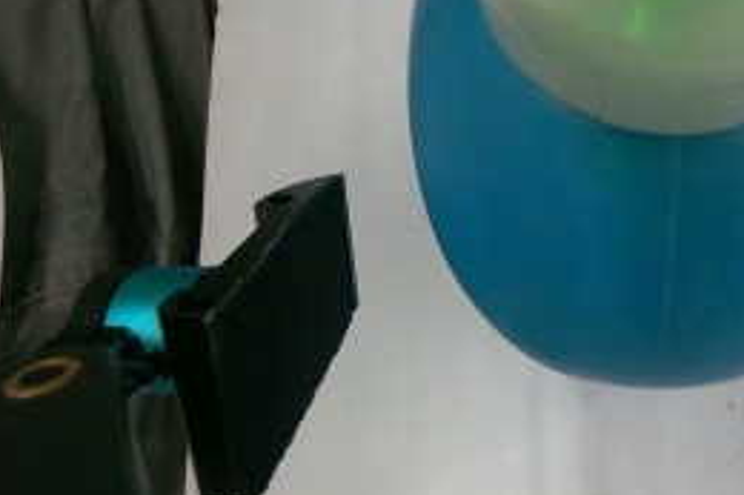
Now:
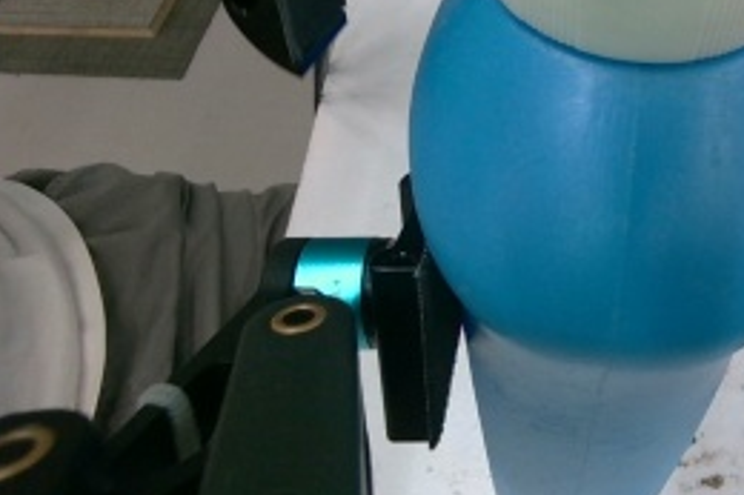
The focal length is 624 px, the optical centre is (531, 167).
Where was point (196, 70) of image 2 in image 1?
out of view
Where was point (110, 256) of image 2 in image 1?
out of view
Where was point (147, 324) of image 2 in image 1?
[56, 107]
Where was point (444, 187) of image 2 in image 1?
moved
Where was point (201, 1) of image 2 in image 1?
out of view
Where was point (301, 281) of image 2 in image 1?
moved
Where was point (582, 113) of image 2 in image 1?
moved
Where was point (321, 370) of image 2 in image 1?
on the gripper
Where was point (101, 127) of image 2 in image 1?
out of view
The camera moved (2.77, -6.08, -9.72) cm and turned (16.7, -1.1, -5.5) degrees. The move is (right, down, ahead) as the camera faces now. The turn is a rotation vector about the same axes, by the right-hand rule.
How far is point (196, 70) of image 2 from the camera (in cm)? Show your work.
In image 1: out of view, so can't triangulate
Depth ≈ 137.7 cm
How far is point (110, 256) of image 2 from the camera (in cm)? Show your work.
In image 1: out of view, so can't triangulate
Depth ≈ 38.0 cm
